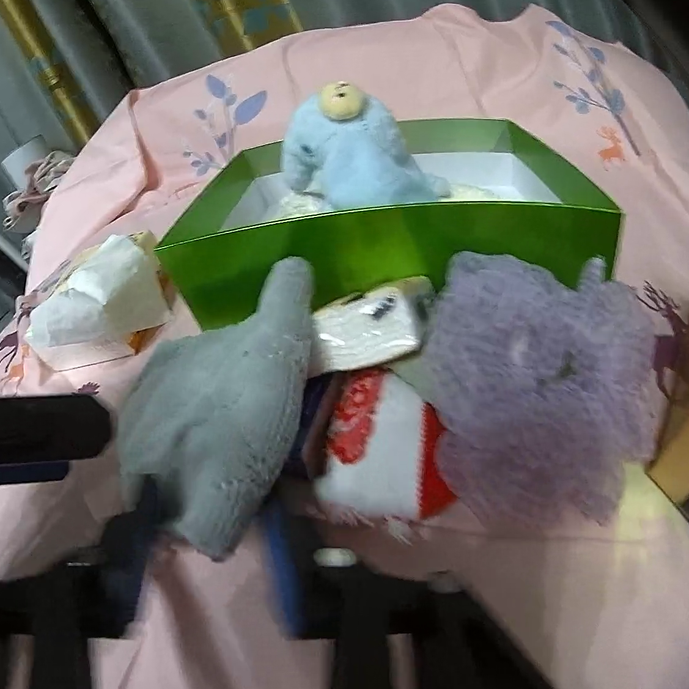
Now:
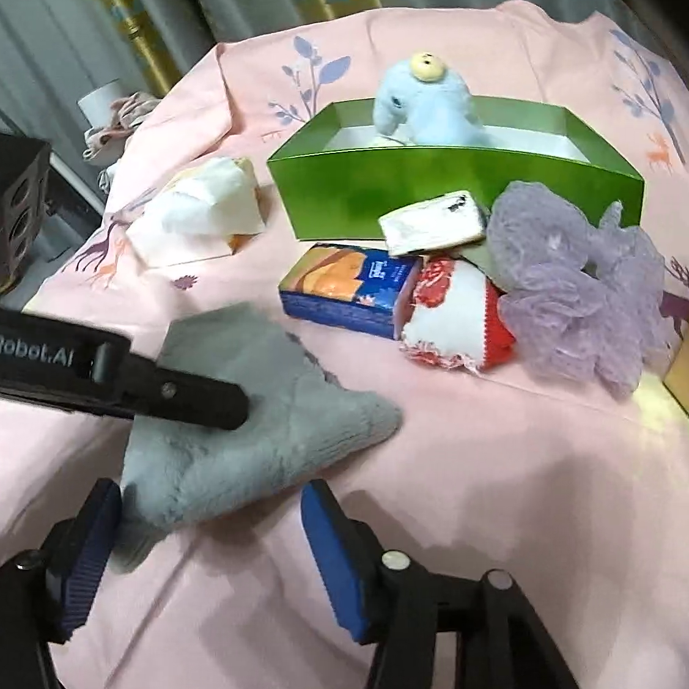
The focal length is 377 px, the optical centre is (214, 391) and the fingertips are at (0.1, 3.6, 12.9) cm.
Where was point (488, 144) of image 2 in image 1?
[423, 193]
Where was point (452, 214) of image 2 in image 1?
[377, 322]
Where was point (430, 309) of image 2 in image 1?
[347, 466]
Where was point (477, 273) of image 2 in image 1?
[411, 397]
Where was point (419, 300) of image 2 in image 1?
[333, 451]
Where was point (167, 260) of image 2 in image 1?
[69, 363]
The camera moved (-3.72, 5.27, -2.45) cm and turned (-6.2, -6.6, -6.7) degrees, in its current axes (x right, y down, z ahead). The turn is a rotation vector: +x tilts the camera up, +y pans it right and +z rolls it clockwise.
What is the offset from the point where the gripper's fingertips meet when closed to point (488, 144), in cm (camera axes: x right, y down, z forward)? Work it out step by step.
Same point in image 1: (423, 193)
Lens distortion: too large to triangulate
Estimated depth ≈ 15.6 cm
Right of the camera ≈ 18.1 cm
Down from the camera ≈ -16.3 cm
Offset = (right, down, depth) - fingertips = (18.1, -16.3, 15.6) - (0.1, 3.6, 12.9) = (18.0, -19.9, 2.7) cm
Between the fingers? no
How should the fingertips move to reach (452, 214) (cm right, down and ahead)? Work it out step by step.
Same point in image 1: (377, 322)
Lens distortion: too large to triangulate
Estimated depth ≈ 13.3 cm
Right of the camera ≈ 10.9 cm
Down from the camera ≈ -8.1 cm
Offset = (right, down, depth) - fingertips = (10.9, -8.1, 13.3) - (0.1, 3.6, 12.9) = (10.8, -11.7, 0.4) cm
Between the fingers? no
